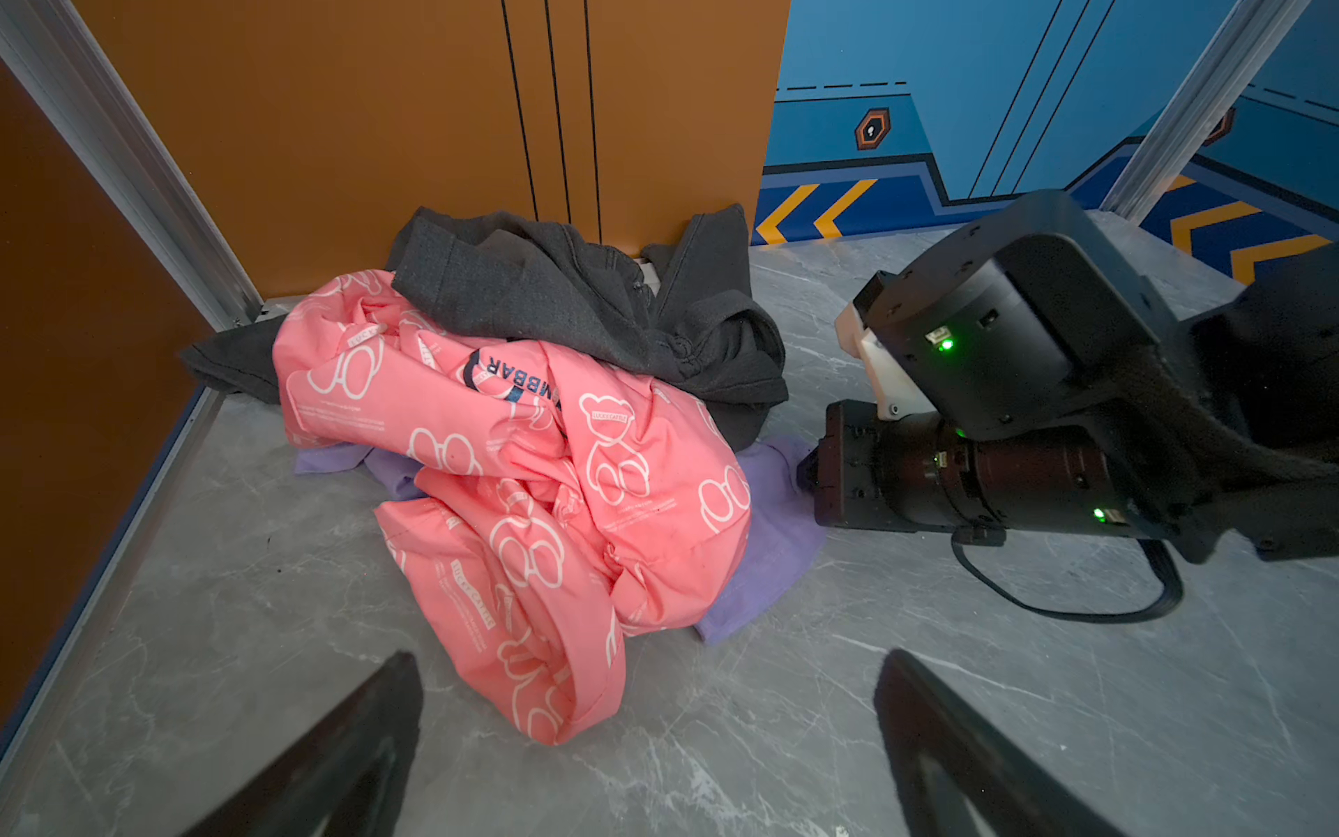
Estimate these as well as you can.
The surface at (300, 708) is 0.0 cm above the floor.
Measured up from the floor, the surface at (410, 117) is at 14.0 cm.
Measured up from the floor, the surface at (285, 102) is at 15.6 cm.
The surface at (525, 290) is 14.6 cm above the floor.
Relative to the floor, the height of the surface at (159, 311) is 2.5 cm.
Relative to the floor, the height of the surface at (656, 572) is 6.2 cm.
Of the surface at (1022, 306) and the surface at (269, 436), the surface at (269, 436) is lower.
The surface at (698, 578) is 5.5 cm above the floor.
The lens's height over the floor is 30.4 cm.
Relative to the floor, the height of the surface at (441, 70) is 17.5 cm.
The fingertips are 20.0 cm off the floor.
